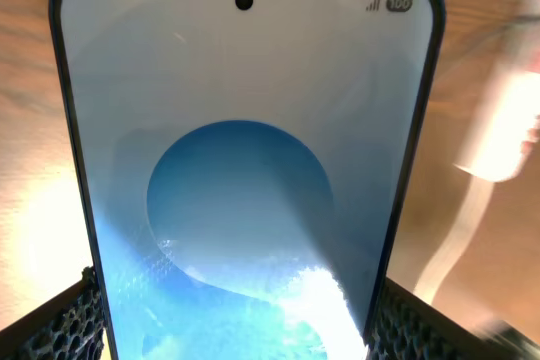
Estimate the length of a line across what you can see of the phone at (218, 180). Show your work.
Real span ≈ 7.5 cm
Endpoints: (79, 180), (406, 180)
Span in the image = 406 - 79 = 327 px
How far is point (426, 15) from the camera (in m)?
0.06
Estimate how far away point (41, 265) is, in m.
0.20
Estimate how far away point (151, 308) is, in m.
0.09
